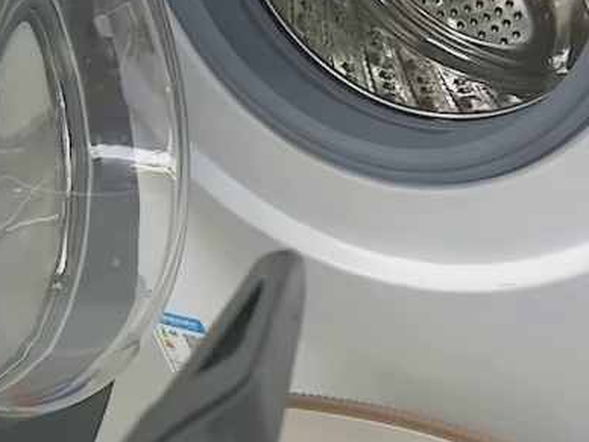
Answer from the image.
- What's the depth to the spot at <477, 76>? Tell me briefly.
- I'd estimate 80.8 cm.
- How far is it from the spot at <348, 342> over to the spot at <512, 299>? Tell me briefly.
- Roughly 16.8 cm.
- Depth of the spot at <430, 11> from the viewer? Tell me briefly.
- Approximately 85.2 cm.
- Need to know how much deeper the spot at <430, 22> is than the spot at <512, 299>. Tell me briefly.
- by 33.6 cm
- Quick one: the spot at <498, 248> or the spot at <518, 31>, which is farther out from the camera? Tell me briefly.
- The spot at <518, 31>.
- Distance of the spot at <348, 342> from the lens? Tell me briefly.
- Estimated at 63.7 cm.
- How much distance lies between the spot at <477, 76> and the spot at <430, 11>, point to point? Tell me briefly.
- 10.3 cm or so.
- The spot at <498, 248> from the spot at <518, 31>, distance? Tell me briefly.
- About 39.2 cm, straight-line.
